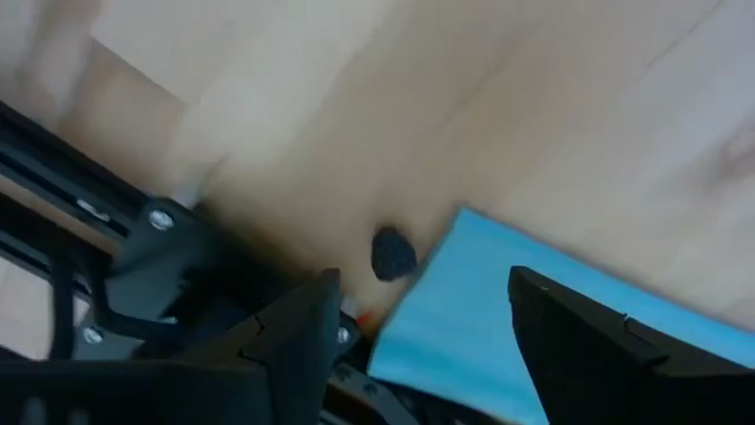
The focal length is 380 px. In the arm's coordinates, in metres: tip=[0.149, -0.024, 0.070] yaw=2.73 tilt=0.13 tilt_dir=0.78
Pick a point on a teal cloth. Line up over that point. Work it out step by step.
Teal cloth: pixel (478, 313)
Where the gripper would land: (411, 181)
Error right in the picture ≈ 0.036 m
Error up in the picture ≈ -0.066 m
Picture right, in the arm's axes = (cos(yaw), sin(yaw)) = (cos(2.73), sin(2.73)) = (-0.916, 0.400)
Picture up, in the arm's axes = (-sin(yaw), cos(yaw)) = (-0.400, -0.916)
Move = error right * picture right + error up * picture up = 0.036 * (-0.916, 0.400) + (-0.066) * (-0.400, -0.916) = (-0.007, 0.075) m
New position = tip + move = (0.149, -0.024) + (-0.007, 0.075) = (0.142, 0.051) m
Length of the move = sqrt((-0.007)^2 + 0.075^2) = 0.075 m
Lined up before moving (within 0.02 m)? 0.075 >= 0.02, so no
